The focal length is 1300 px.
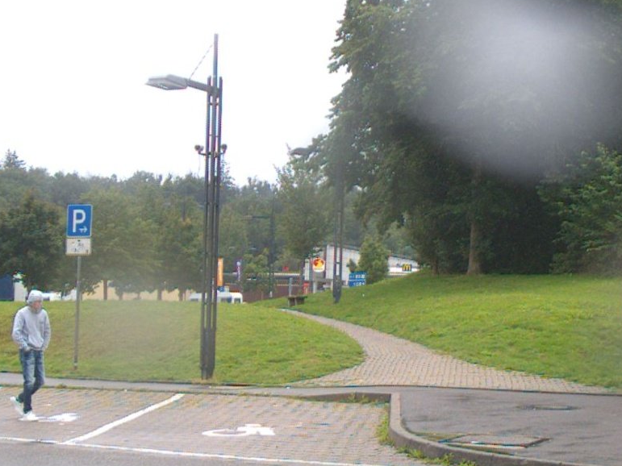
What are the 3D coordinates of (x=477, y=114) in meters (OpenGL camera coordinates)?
(5.35, 3.61, -41.89)

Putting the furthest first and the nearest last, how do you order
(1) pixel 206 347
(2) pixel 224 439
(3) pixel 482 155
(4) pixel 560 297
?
(3) pixel 482 155 > (4) pixel 560 297 > (1) pixel 206 347 > (2) pixel 224 439

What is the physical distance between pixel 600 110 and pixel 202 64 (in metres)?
26.1

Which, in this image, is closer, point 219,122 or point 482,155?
point 219,122

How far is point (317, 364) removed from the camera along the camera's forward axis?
24262mm

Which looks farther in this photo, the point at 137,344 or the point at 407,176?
the point at 407,176

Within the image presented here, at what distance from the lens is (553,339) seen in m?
27.5

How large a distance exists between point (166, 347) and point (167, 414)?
374 inches

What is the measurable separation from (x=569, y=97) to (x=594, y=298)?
10.3 m

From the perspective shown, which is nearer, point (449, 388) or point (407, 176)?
point (449, 388)

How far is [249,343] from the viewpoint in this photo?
26.2 m

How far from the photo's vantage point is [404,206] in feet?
183

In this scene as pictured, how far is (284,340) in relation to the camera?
86.5ft

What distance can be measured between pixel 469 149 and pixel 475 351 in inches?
760

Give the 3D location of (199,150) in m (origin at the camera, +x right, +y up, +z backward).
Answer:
(-1.98, 1.40, -23.28)

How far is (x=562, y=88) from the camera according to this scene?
4203 centimetres

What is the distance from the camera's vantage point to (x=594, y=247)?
40.0 m

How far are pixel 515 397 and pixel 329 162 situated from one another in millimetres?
28524

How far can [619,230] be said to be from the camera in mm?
40575

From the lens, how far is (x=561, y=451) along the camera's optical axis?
11.9 metres

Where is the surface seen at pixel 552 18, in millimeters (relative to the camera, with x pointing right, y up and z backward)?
(7634, 6446, -41465)

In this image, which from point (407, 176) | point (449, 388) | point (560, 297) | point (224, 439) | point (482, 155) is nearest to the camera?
point (224, 439)

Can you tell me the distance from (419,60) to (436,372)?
70.9ft
